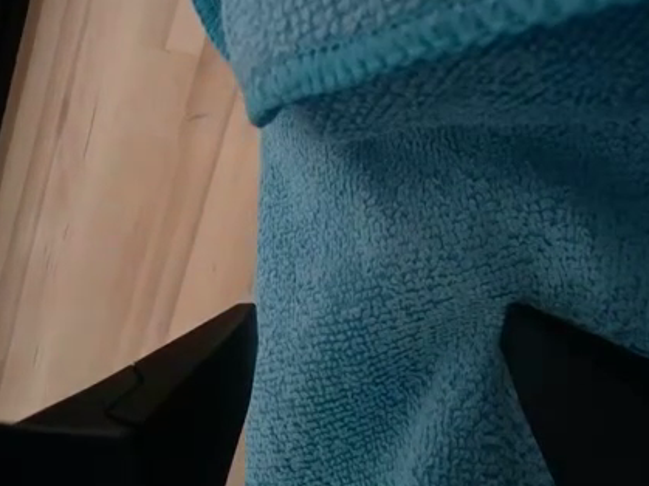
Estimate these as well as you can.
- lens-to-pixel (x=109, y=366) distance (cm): 20
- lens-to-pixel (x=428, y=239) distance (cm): 11
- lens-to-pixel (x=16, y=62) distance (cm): 26
